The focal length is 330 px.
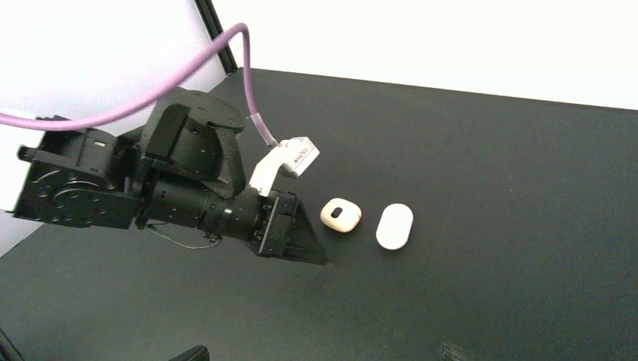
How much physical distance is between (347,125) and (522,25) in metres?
0.318

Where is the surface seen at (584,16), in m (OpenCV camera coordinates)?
(0.383, -0.236, 0.459)

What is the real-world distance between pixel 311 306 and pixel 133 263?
0.287m

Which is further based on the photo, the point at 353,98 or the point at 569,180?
the point at 353,98

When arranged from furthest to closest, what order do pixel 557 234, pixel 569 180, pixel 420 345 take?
pixel 569 180 → pixel 557 234 → pixel 420 345

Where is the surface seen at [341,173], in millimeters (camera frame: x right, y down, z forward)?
(42, -13, 529)

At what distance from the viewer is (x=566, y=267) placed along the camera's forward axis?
35.5cm

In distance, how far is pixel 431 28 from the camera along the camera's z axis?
578 millimetres

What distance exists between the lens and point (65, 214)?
247 millimetres

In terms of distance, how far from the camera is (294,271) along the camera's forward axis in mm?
421

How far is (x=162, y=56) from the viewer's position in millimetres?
770

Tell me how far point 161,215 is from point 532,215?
1.398 ft

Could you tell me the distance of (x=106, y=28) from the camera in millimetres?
658

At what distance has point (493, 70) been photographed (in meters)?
0.571

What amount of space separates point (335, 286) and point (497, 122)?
0.386 meters

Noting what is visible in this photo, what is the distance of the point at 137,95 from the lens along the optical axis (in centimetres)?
74.1

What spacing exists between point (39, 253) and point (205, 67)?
57.2cm

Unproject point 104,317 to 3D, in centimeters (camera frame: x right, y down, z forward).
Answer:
(-28.2, 18.1, 43.1)

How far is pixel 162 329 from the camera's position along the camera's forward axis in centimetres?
40.2

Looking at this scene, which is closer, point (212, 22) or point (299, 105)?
point (299, 105)

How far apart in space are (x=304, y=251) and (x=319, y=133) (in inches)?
12.09

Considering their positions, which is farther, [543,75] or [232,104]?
[232,104]

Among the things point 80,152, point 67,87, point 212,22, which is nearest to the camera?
point 80,152
